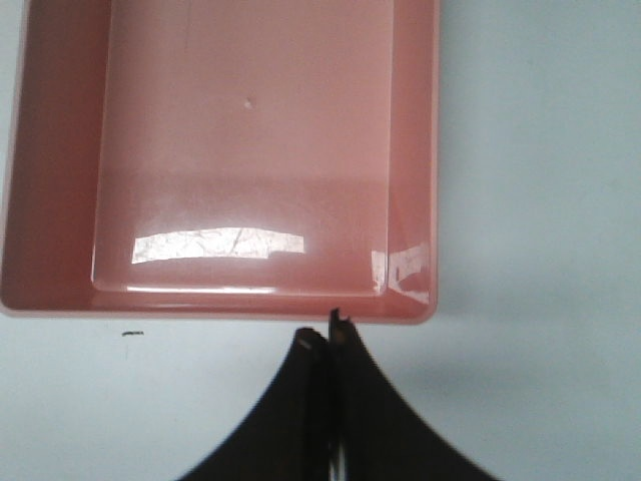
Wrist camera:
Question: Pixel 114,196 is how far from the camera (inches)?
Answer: Roughly 14.6 in from the viewpoint.

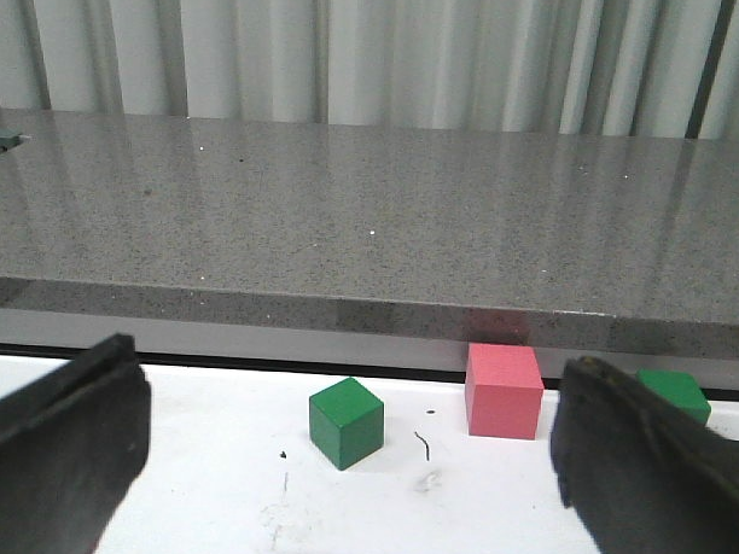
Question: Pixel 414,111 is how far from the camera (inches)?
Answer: Roughly 45.0 in from the viewpoint.

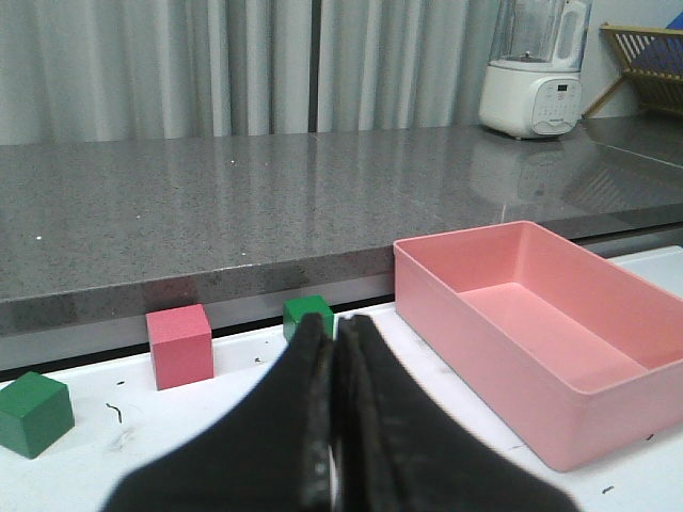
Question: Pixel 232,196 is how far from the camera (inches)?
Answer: Roughly 32.9 in from the viewpoint.

